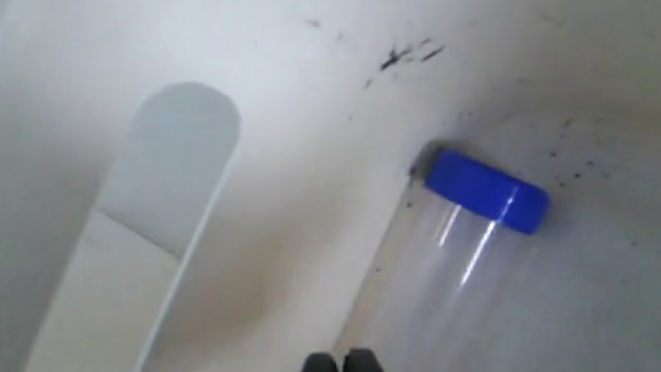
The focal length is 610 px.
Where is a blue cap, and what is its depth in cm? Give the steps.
Position in the image: (492, 194)
Endpoints: (432, 167), (542, 215)
Apparent size = sqrt((542 - 432)^2 + (215 - 167)^2) = 120 px
Actual size: about 3.4 cm
Distance = focal length * actual size / apparent size = 610 * 3.4 / 120 = 17.3 cm
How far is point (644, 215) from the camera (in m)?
0.168
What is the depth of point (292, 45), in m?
0.124
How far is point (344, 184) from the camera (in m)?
0.163
